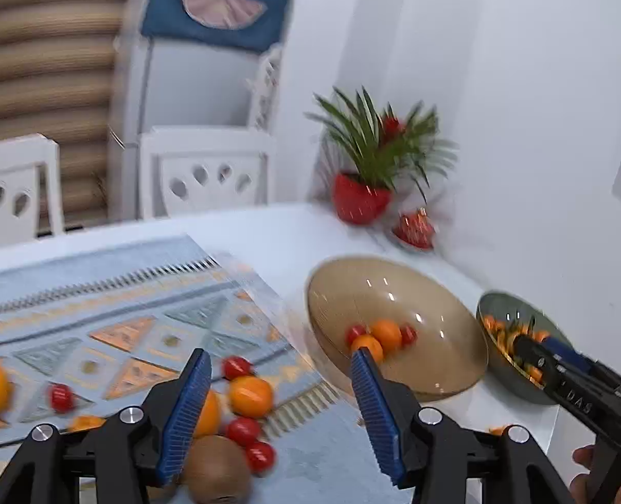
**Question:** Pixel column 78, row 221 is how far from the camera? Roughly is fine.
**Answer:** Estimated at 57 inches.

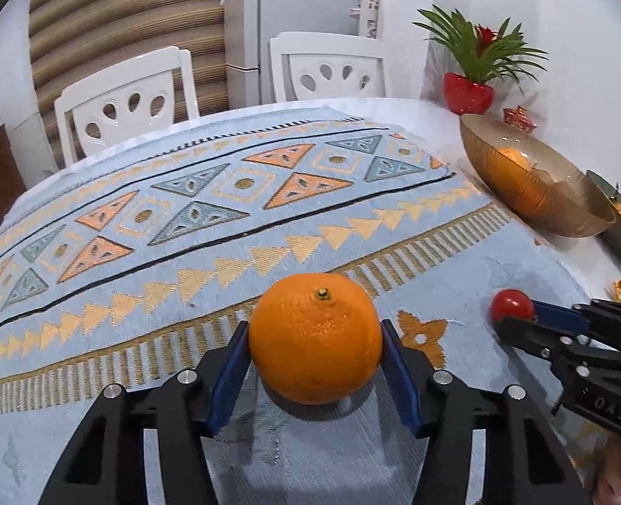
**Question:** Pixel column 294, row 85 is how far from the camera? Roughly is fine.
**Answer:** Estimated at 22 inches.

